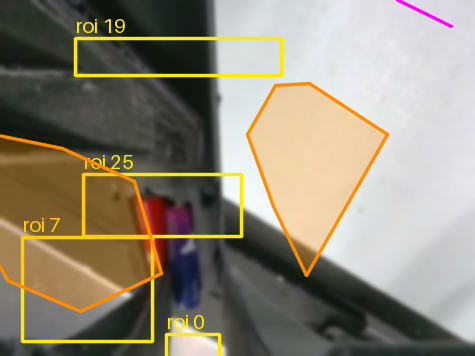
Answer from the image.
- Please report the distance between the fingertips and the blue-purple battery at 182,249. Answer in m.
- I estimate 0.019 m.
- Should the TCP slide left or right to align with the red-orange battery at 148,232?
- left
